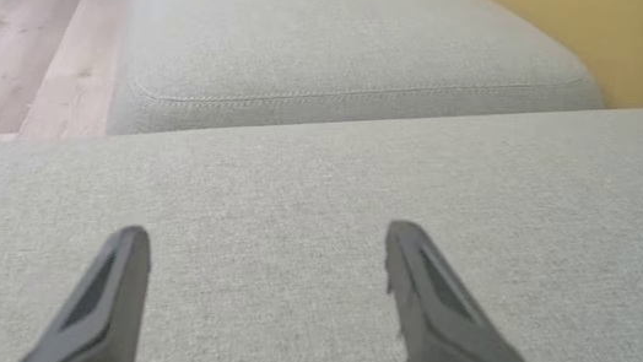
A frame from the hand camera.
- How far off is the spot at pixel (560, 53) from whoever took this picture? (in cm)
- Its depth is about 75.3 centimetres.
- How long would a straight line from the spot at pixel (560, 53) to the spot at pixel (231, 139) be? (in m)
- About 0.481 metres apart.
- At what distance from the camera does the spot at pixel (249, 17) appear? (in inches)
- The camera is 29.0 inches from the spot at pixel (249, 17).
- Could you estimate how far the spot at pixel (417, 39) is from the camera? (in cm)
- Maybe 71.2 centimetres.
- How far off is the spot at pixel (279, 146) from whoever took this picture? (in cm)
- 43.7 centimetres, roughly.
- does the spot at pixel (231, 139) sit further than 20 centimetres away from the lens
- yes
